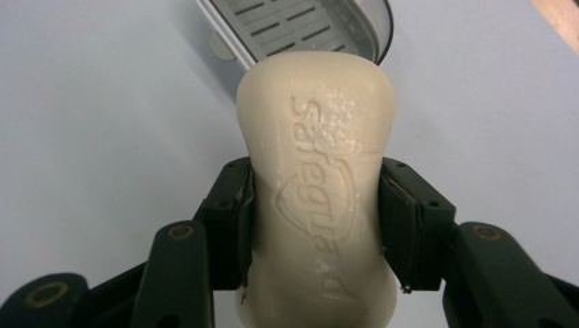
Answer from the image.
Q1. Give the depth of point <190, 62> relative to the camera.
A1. Looks like 21.2 centimeters.

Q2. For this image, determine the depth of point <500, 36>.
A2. Approximately 24.0 centimeters.

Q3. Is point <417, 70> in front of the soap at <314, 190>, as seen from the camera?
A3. No

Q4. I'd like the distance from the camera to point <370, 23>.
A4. Depth: 21.2 centimeters.

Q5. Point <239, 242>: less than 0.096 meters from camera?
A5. Yes

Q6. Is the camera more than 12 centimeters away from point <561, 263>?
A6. Yes

